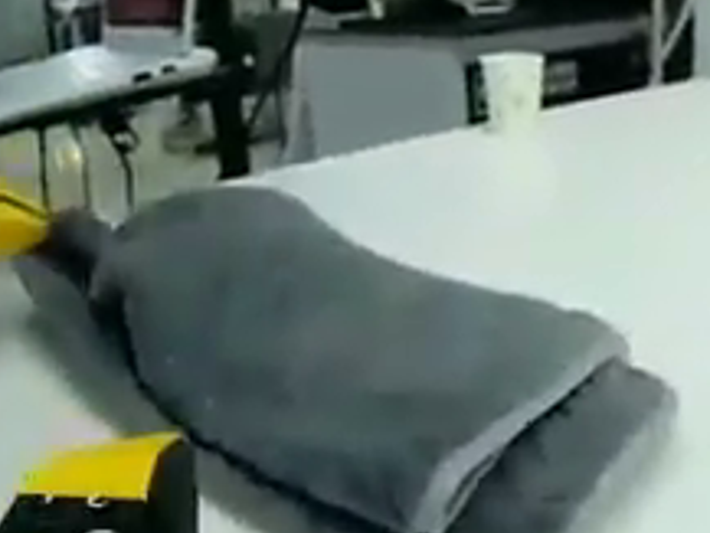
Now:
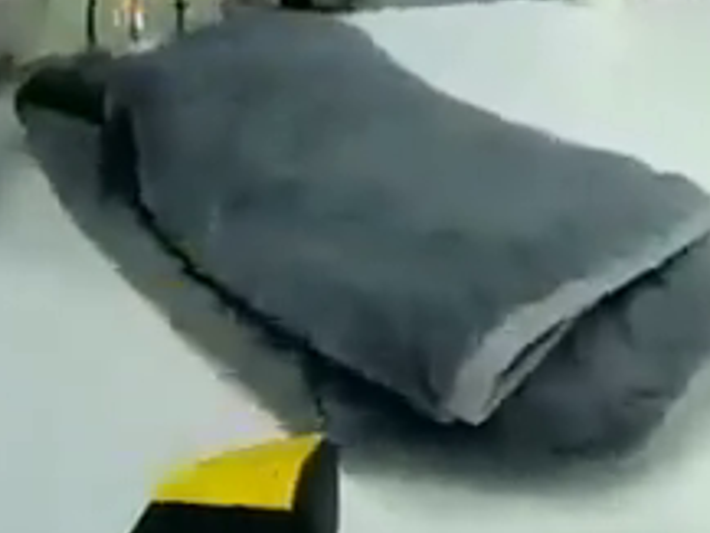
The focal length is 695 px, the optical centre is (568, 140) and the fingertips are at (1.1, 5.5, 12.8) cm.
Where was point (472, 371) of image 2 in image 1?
[429, 497]
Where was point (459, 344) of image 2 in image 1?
[418, 478]
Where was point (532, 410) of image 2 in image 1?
[475, 521]
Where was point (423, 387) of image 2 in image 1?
[395, 514]
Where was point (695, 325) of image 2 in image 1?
[596, 438]
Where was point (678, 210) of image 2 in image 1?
[580, 344]
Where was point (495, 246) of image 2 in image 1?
[434, 397]
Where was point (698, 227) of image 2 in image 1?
[598, 356]
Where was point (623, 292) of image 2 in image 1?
[538, 422]
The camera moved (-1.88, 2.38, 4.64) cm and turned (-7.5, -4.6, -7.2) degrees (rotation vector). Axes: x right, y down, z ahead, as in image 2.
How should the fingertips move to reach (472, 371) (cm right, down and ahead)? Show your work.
In image 1: (429, 497)
Lens distortion: too large to triangulate
Depth by eye: about 13.9 cm
Right of the camera: about -2.0 cm
Down from the camera: about 4.8 cm
From the fingertips = (right, down, depth) - fingertips = (-2.0, 4.8, 13.9) - (1.1, 5.5, 12.8) = (-3.1, -0.7, 1.1) cm
Would closing now pinch that exact spot? maybe
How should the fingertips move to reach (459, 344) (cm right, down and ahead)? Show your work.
In image 1: (418, 478)
Lens distortion: too large to triangulate
Depth by eye: about 14.2 cm
Right of the camera: about -2.3 cm
Down from the camera: about 4.3 cm
From the fingertips = (right, down, depth) - fingertips = (-2.3, 4.3, 14.2) - (1.1, 5.5, 12.8) = (-3.4, -1.2, 1.4) cm
Would closing now pinch that exact spot? maybe
